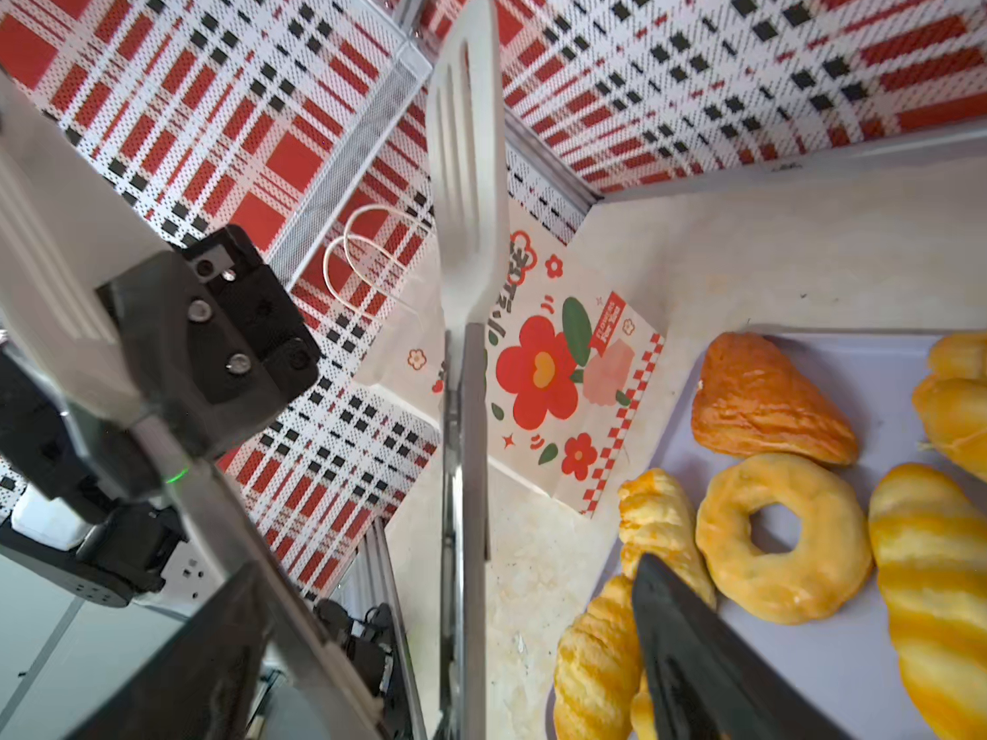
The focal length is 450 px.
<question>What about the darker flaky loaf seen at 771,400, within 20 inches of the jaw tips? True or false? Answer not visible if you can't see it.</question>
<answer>true</answer>
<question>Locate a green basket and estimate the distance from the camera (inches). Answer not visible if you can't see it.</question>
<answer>not visible</answer>
